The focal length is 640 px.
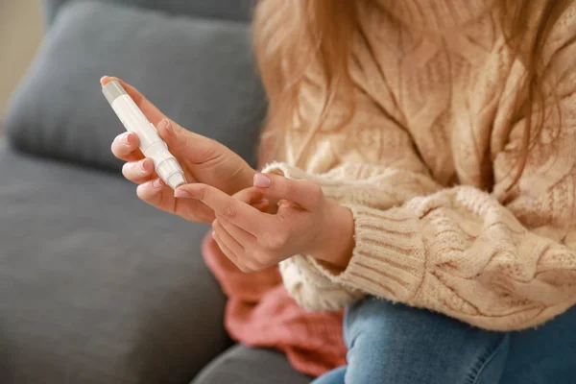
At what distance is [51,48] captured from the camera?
1483 mm

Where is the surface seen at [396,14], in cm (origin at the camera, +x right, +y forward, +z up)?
(15, 86, 24)

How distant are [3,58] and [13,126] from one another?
77cm

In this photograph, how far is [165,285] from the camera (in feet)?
3.51

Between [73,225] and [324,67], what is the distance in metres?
0.63

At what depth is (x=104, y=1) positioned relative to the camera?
1509 mm

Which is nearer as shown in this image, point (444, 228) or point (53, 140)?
point (444, 228)

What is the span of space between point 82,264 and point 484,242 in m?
0.70

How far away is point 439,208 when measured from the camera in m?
0.74

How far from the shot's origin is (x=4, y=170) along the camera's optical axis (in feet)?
4.79

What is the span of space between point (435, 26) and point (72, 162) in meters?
0.96

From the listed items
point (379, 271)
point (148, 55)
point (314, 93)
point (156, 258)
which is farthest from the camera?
point (148, 55)

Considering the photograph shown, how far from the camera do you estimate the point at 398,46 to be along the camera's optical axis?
87 centimetres

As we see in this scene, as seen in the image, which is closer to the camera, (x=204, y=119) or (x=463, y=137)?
(x=463, y=137)

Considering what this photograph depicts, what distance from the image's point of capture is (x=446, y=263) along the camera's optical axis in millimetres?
700

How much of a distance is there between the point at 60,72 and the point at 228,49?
398 millimetres

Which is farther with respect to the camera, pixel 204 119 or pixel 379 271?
pixel 204 119

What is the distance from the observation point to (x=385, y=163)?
857mm

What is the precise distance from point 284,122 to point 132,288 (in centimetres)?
38

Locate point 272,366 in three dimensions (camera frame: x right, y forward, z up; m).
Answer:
(-0.02, 0.93, -0.25)

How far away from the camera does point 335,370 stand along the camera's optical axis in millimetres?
804

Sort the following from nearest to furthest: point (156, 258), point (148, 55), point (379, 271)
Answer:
point (379, 271), point (156, 258), point (148, 55)

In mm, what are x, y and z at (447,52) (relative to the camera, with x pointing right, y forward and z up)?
(207, 836, 181)
